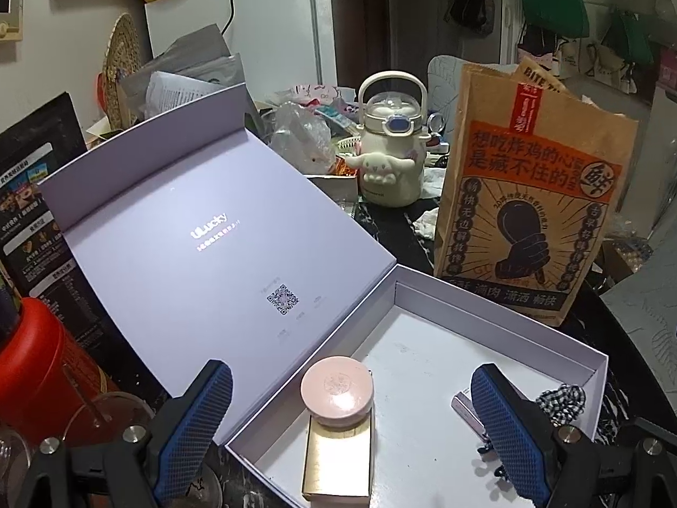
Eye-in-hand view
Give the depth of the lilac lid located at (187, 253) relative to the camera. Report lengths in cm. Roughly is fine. 24 cm
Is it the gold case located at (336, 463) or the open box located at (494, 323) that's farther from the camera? the open box
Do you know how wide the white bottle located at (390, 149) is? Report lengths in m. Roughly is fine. 0.09 m
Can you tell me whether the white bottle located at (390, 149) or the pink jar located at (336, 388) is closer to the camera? the pink jar
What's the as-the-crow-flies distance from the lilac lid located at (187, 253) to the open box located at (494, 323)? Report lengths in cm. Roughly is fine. 27 cm
